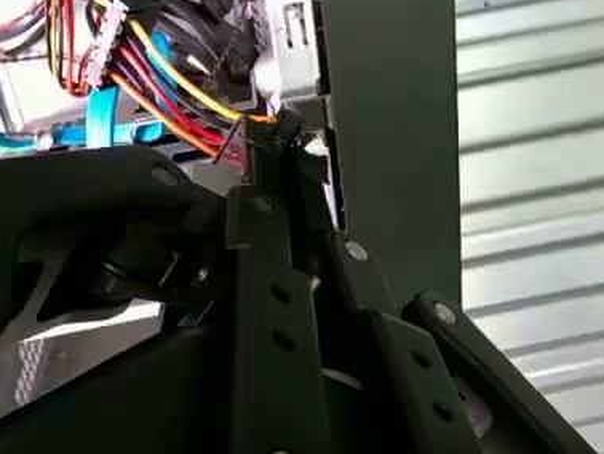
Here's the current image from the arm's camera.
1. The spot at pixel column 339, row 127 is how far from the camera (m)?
0.181 m
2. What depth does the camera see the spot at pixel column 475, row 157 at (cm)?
39.4 cm
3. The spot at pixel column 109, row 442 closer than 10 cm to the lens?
yes
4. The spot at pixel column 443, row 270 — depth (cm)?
20.8 cm
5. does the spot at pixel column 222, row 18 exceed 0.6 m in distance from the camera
no
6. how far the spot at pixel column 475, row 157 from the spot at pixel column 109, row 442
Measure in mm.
356 mm
